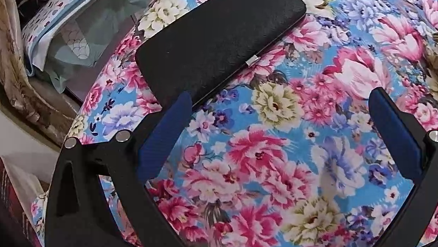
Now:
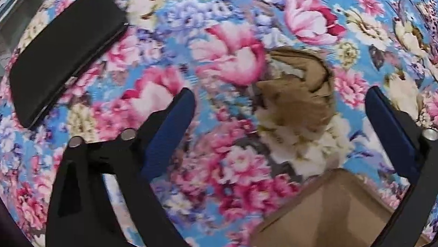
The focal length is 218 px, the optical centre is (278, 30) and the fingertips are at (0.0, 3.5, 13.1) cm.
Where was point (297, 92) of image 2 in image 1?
out of view
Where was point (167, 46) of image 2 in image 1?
[351, 31]
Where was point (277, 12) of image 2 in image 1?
[419, 10]
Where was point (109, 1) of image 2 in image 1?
out of view
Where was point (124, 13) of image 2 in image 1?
[302, 1]
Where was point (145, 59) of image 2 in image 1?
[336, 41]
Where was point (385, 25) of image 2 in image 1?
out of view
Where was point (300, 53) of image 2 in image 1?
out of view
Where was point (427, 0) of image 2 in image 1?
out of view
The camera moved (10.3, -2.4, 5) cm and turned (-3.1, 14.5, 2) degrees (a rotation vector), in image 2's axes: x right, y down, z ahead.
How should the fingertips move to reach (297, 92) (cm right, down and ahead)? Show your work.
Same point in image 1: out of view, so can't triangulate
Estimated depth ≈ 11.1 cm
Right of the camera = (x − centre x) × depth ÷ focal length = (297 − 278) × 11.1 ÷ 218 = 1.0 cm
Down from the camera = (y − centre y) × depth ÷ focal length = (92 − 30) × 11.1 ÷ 218 = 3.2 cm
From the fingertips = (right, down, depth) − fingertips = (1.0, 3.2, 11.1) − (0.0, 3.5, 13.1) = (1.0, -0.3, -2.0) cm
Between the fingers? yes
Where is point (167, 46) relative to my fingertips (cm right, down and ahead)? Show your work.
Same point in image 1: (351, 31)
Lens distortion: too large to triangulate
Estimated depth ≈ 15.4 cm
Right of the camera ≈ -8.7 cm
Down from the camera ≈ 1.2 cm
From the fingertips = (right, down, depth) − fingertips = (-8.7, 1.2, 15.4) − (0.0, 3.5, 13.1) = (-8.7, -2.3, 2.3) cm
Between the fingers? no
